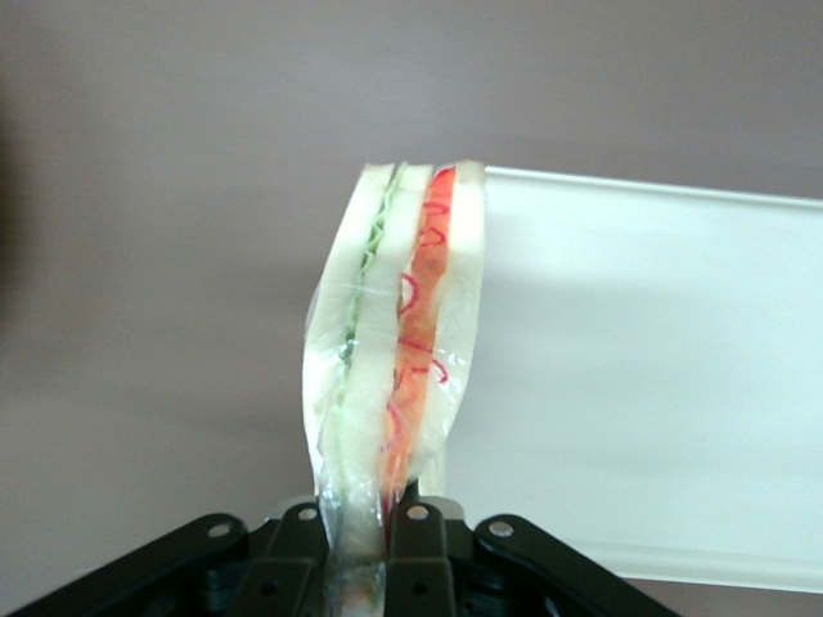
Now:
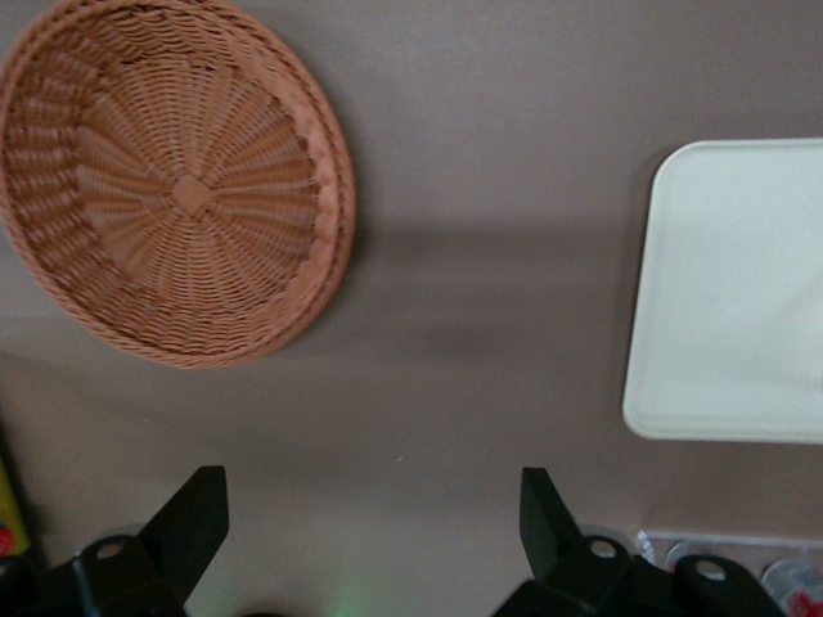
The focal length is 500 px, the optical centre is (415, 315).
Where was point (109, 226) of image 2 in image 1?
out of view
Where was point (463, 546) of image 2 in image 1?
out of view
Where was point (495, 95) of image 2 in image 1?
[196, 72]
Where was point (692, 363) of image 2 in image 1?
[471, 463]
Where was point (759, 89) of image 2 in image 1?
[541, 109]
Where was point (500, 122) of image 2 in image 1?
[205, 111]
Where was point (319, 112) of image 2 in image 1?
out of view
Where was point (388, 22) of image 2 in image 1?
out of view
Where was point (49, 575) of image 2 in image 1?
on the gripper
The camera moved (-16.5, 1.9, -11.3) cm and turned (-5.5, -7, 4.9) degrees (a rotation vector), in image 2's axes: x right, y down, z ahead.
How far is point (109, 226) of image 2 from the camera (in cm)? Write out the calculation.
In image 1: out of view, so can't triangulate
Depth ~ 44.3 cm
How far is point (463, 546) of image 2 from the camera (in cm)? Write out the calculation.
In image 1: out of view, so can't triangulate
Depth ~ 55.1 cm
